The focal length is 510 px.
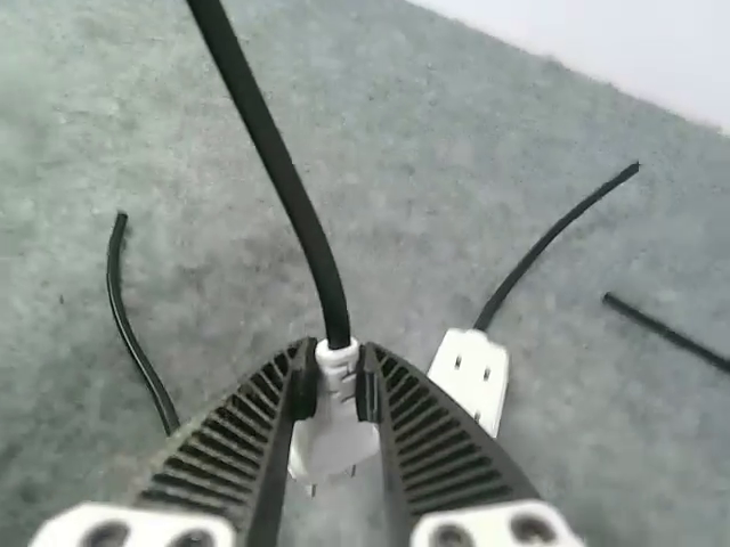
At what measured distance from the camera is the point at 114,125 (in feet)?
0.951

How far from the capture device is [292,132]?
0.303 m

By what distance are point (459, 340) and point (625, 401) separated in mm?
78

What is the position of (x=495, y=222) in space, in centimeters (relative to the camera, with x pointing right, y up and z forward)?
(6.3, 2.7, 27.5)

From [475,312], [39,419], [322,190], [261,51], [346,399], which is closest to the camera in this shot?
[346,399]

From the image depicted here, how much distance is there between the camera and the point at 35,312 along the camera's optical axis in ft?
0.703

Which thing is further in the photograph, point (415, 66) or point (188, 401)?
point (415, 66)

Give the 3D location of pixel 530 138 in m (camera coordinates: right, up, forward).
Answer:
(0.096, 0.085, 0.323)

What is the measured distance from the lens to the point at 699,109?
0.350m

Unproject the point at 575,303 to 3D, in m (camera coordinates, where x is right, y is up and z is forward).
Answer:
(0.095, -0.014, 0.247)

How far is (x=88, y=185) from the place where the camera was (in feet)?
0.854

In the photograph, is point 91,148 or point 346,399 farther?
point 91,148

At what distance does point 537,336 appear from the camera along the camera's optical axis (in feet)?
0.763

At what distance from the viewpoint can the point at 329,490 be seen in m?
0.183

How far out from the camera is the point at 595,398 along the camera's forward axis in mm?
217

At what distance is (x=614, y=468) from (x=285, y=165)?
172 millimetres

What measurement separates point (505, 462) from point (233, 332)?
15.3 centimetres

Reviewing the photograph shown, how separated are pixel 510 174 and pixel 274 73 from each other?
167 millimetres

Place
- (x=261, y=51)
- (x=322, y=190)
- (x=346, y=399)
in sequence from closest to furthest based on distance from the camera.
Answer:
(x=346, y=399)
(x=322, y=190)
(x=261, y=51)

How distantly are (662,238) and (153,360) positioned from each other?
10.28 inches

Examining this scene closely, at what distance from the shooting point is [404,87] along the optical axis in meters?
0.343

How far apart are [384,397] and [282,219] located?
16.6 centimetres

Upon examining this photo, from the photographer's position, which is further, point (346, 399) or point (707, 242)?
point (707, 242)
